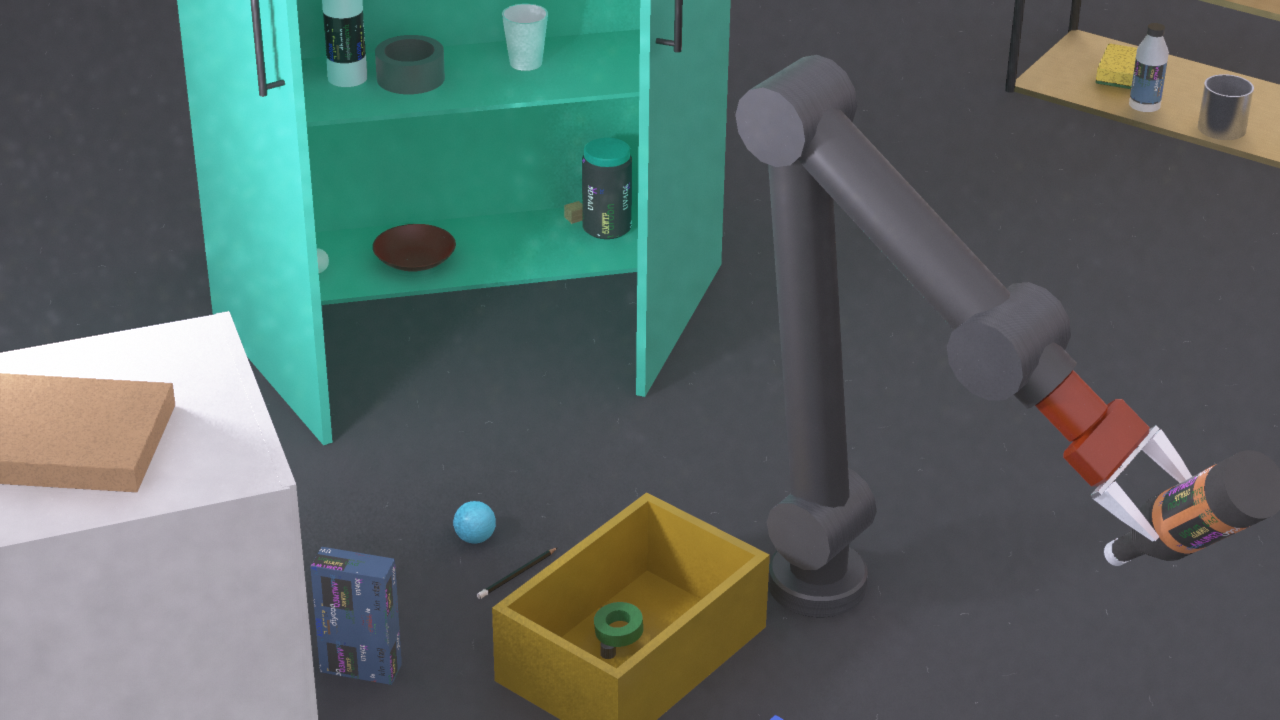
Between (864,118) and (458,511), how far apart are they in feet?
4.470

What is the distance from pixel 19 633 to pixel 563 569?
86.1cm

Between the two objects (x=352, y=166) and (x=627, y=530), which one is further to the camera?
(x=352, y=166)

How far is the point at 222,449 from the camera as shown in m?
2.254

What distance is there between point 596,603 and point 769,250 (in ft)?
3.071

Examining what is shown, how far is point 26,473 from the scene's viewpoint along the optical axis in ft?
7.198

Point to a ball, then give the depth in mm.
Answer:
(474, 522), 3076 mm

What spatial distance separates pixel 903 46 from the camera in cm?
434.9

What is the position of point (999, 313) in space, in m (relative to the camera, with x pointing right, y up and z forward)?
(0.400, 0.052, 2.568)

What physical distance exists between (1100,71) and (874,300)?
2.803 feet

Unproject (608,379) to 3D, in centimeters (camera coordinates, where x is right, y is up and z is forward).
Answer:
(-4.7, -2.9, 343.4)

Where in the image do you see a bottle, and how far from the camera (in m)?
(1204, 509), 2.497 m

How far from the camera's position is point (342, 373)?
344.0 cm

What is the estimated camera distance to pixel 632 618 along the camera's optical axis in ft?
9.588

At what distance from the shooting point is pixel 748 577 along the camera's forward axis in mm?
2886

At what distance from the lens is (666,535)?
9.858 feet

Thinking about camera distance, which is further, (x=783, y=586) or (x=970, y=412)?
(x=970, y=412)

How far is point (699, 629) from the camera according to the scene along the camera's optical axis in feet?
9.297
